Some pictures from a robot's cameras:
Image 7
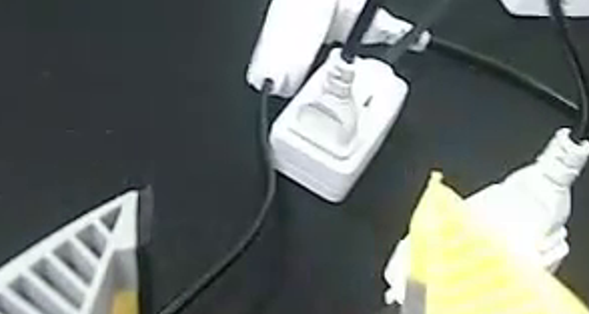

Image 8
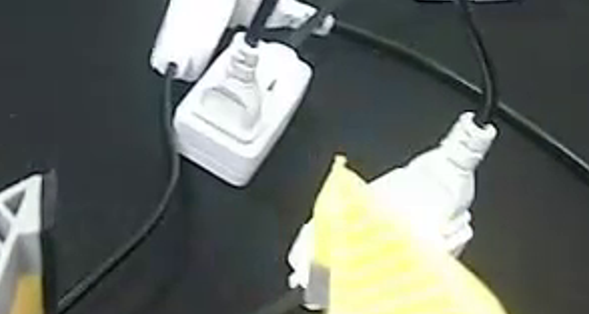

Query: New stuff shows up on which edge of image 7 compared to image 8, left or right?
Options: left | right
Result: left
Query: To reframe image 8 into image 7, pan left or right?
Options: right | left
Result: left
